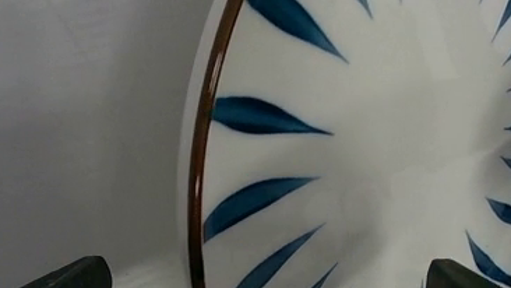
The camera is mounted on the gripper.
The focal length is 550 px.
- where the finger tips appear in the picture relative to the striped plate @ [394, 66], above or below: below
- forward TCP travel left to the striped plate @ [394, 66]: 7.0 centimeters
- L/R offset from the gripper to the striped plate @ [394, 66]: right by 4.1 centimeters
